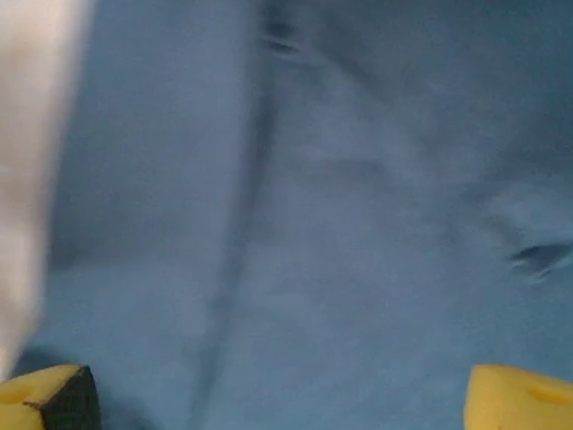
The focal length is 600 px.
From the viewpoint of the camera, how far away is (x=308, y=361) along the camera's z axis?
0.198 meters

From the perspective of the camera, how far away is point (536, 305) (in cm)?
15.2

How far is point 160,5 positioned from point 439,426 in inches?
6.27

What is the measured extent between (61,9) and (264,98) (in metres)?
0.102

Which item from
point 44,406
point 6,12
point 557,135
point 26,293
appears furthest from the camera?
point 26,293

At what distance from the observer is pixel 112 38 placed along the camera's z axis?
0.213 metres

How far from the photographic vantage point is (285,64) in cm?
17.5

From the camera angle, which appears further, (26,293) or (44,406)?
(26,293)

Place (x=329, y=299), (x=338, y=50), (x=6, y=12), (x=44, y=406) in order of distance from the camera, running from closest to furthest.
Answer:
1. (x=44, y=406)
2. (x=338, y=50)
3. (x=329, y=299)
4. (x=6, y=12)

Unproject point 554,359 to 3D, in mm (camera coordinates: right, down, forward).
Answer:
(67, 36, 153)

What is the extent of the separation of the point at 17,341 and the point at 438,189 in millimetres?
238

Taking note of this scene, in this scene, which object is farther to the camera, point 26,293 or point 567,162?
point 26,293

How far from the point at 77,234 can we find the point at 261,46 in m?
0.125

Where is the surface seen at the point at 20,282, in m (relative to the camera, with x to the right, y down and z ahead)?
(-0.129, 0.033, 0.288)

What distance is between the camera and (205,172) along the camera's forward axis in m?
0.203

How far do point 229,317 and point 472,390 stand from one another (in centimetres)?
12.8

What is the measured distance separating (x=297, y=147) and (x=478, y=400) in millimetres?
104

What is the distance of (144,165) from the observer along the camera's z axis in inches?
8.62

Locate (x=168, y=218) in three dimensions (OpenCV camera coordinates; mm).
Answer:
(-44, 1, 218)

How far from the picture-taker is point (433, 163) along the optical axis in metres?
0.157

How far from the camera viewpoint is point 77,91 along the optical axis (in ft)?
0.758

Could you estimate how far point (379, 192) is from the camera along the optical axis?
168mm

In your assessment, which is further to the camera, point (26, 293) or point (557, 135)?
point (26, 293)
